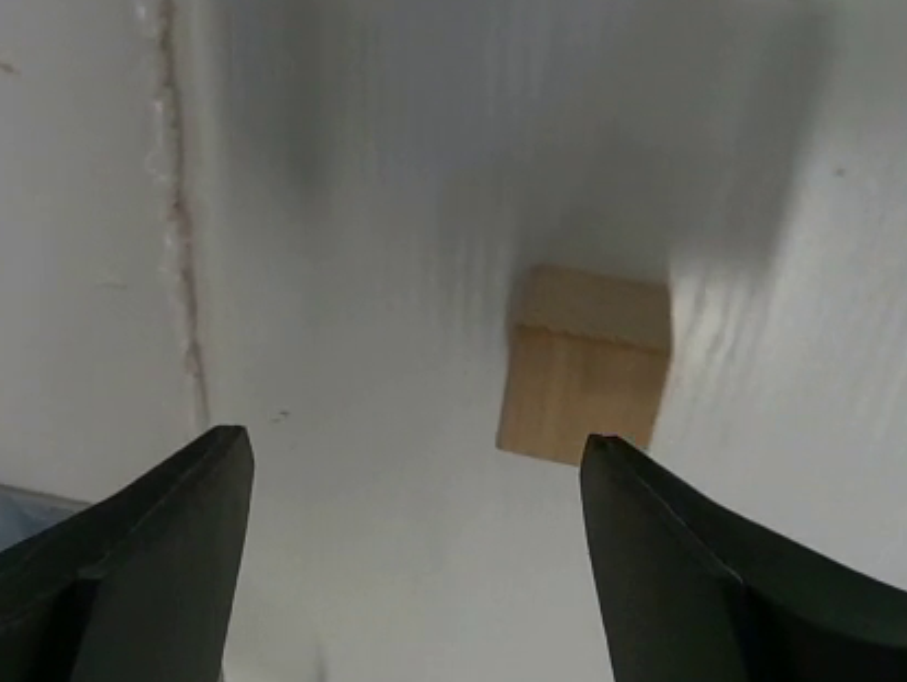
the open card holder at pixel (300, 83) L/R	no open card holder in this image
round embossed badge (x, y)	not visible
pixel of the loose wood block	(583, 365)
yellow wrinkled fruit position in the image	no yellow wrinkled fruit in view
